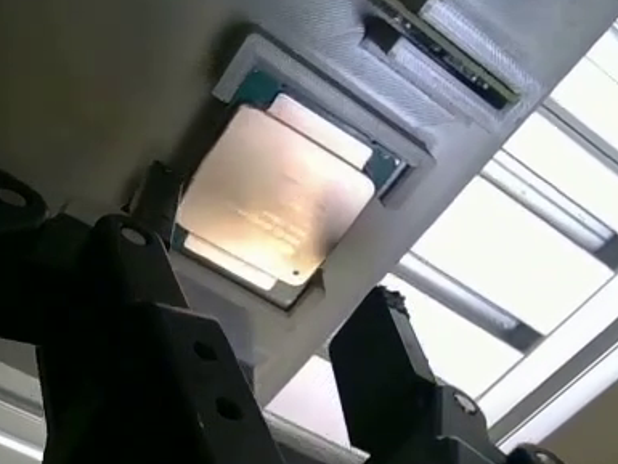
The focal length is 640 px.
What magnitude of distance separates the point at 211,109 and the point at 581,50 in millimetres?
95

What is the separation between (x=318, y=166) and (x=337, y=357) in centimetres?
4.7

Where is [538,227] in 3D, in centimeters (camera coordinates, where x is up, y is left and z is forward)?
(0.1, -7.0, 20.2)

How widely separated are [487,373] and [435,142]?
0.095m

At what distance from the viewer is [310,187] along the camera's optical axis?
6.44 inches

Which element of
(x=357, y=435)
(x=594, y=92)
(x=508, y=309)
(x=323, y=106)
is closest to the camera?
(x=357, y=435)

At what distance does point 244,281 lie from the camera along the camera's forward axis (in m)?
0.180

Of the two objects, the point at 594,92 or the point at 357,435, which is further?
the point at 594,92

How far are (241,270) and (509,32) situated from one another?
91mm

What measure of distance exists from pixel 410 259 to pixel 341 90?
6.5cm

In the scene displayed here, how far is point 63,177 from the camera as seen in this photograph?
17.1 centimetres

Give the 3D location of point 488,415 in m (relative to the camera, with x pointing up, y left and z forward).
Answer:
(-0.068, -0.066, 0.237)

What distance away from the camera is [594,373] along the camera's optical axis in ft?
0.755

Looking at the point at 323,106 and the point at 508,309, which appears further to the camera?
the point at 508,309

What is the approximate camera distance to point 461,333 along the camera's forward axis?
0.717 feet

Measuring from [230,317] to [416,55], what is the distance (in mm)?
97

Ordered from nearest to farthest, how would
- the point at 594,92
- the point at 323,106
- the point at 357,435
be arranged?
the point at 357,435, the point at 323,106, the point at 594,92

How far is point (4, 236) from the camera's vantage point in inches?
3.62

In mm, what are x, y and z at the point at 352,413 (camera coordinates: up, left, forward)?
(-39, -9, 136)

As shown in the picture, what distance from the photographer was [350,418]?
0.135 meters

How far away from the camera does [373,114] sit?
0.531ft

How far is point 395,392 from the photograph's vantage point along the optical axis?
12.7 cm

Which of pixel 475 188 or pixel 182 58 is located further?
pixel 475 188
